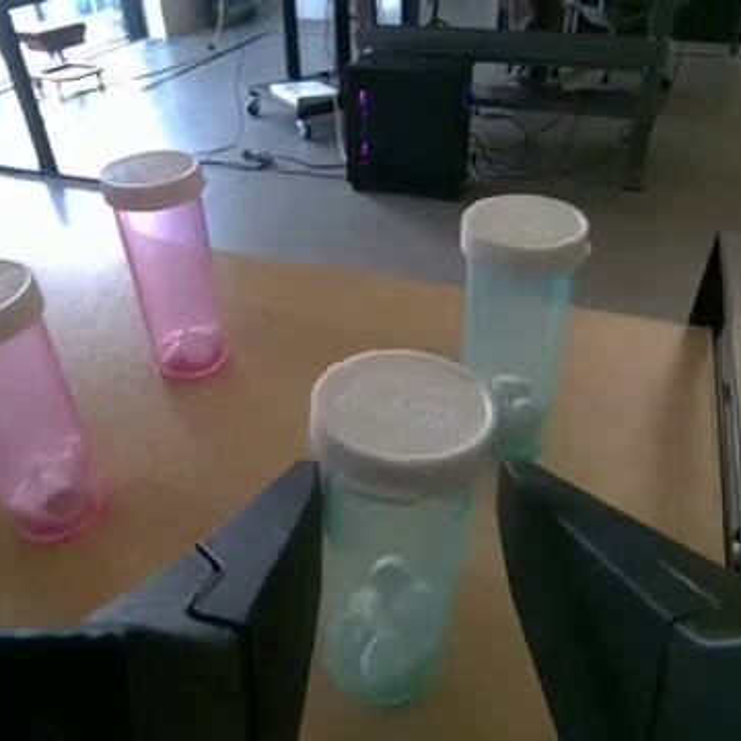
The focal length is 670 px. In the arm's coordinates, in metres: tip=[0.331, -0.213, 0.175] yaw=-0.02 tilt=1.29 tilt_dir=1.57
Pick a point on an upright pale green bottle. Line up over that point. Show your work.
Upright pale green bottle: pixel (396, 546)
Where the gripper would land: (422, 486)
Gap right in the image ≈ -0.005 m
Gap up in the image ≈ -0.012 m
Image right, in the arm's axes = (cos(yaw), sin(yaw)) = (cos(-0.02), sin(-0.02)) = (1.000, -0.020)
Image up, in the arm's axes = (-sin(yaw), cos(yaw)) = (0.020, 1.000)
Move = gap right · image right + gap up · image up = -0.005 · (1.000, -0.020) + (-0.012) · (0.020, 1.000) = (-0.005, -0.012) m
Target = tip + move = (0.331, -0.213) + (-0.005, -0.012) = (0.326, -0.225) m
Distance to move = √((-0.005)² + (-0.012)²) = 0.013 m
Lined up before the move (within 0.02 m)? 0.013 < 0.02, so yes
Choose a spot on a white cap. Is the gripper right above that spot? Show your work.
White cap: pixel (402, 414)
Where the gripper would land: (422, 486)
Gap right in the image ≈ -0.003 m
Gap up in the image ≈ -0.005 m (measured parallel to the ground, though from here the point appears above the landing spot)
Image right, in the arm's axes = (cos(yaw), sin(yaw)) = (cos(-0.02), sin(-0.02)) = (1.000, -0.020)
Image up, in the arm's axes = (-sin(yaw), cos(yaw)) = (0.020, 1.000)
Move = gap right · image right + gap up · image up = -0.003 · (1.000, -0.020) + (-0.005) · (0.020, 1.000) = (-0.003, -0.005) m
Target = tip + move = (0.331, -0.213) + (-0.003, -0.005) = (0.328, -0.218) m
Distance to move = √((-0.003)² + (-0.005)²) = 0.006 m
Lined up (within 0.02 m)? 0.006 < 0.02, so yes
